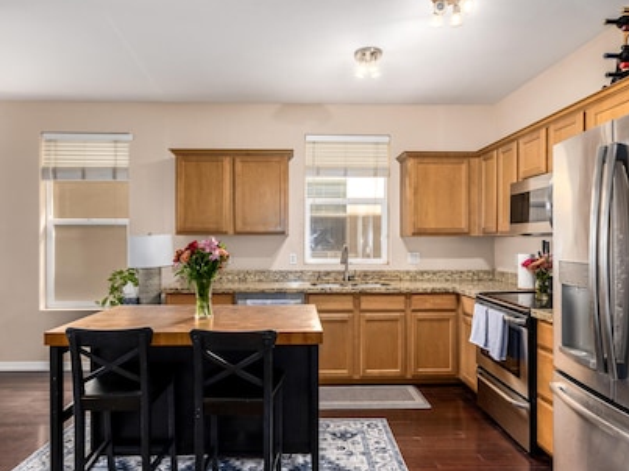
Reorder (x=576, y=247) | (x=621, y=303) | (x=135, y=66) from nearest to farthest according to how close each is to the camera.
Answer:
(x=621, y=303) < (x=576, y=247) < (x=135, y=66)

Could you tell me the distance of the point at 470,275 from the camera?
5002 mm

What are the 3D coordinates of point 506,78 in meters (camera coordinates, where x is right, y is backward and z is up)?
(1.73, -4.28, 1.40)

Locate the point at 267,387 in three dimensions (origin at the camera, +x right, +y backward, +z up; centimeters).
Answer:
(-21, -205, -67)

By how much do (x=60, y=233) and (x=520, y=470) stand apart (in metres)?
4.78

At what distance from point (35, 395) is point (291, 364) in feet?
9.24

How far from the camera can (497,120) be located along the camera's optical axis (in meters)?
5.05

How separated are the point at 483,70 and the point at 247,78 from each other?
2054 mm

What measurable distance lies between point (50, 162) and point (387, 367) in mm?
4036

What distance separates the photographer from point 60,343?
7.05 ft

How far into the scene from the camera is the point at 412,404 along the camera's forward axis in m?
3.84

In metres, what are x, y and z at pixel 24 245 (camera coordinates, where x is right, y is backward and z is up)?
(-3.03, -4.89, -0.11)

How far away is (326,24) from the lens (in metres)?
3.21

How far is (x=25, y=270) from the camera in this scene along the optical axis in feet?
16.0

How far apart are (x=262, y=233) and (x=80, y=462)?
2.79 meters

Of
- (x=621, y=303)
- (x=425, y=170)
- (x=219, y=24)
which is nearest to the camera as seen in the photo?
(x=621, y=303)

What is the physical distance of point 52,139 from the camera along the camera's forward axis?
497cm

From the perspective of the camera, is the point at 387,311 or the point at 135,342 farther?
the point at 387,311

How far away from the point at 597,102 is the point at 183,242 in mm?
3836

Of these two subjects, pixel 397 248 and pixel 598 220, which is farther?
pixel 397 248

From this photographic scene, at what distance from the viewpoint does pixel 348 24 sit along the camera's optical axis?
3209 millimetres

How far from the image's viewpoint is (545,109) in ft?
13.4
